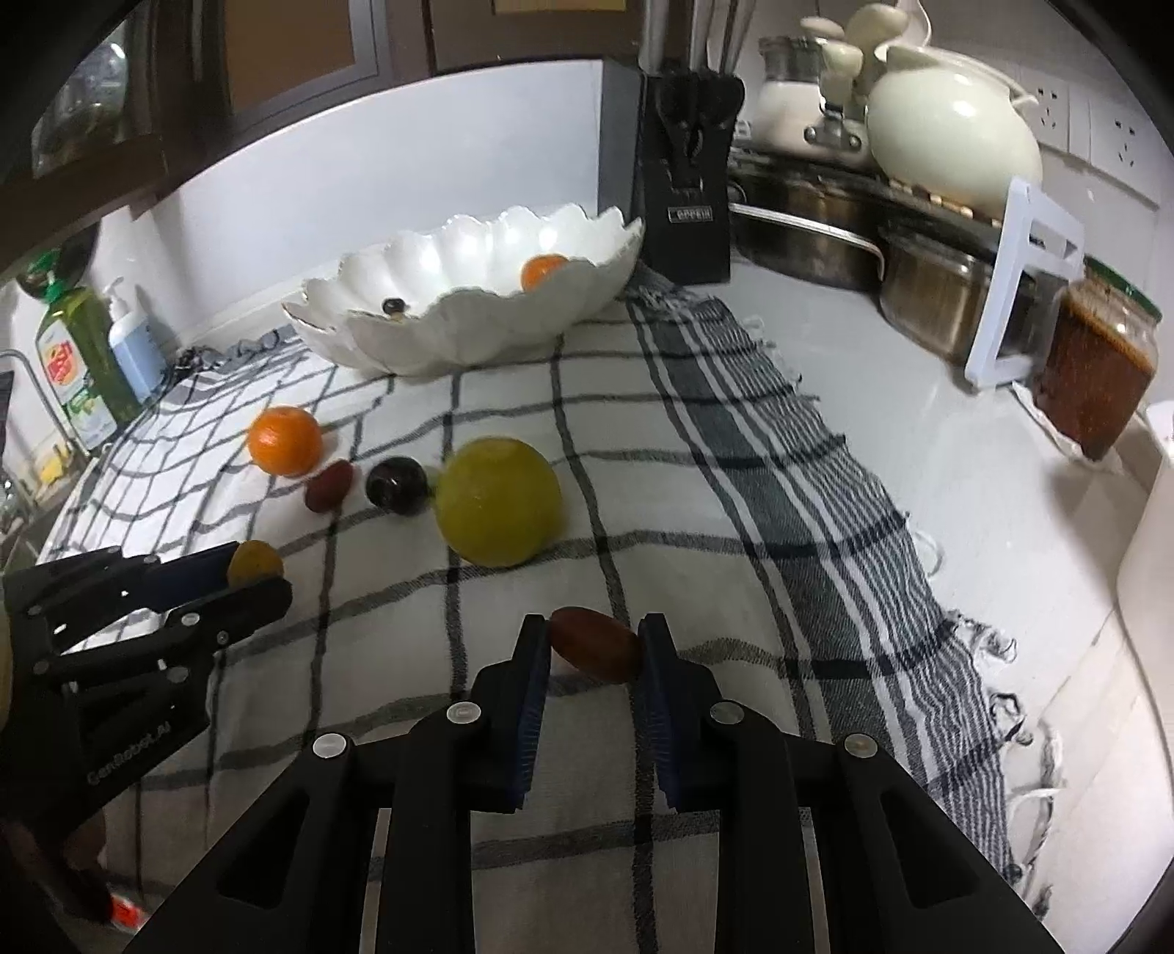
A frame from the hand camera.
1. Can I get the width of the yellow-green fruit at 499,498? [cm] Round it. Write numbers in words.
Five centimetres
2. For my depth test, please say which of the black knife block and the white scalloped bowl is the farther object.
The white scalloped bowl
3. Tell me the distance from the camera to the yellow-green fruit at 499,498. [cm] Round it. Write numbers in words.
Fifteen centimetres
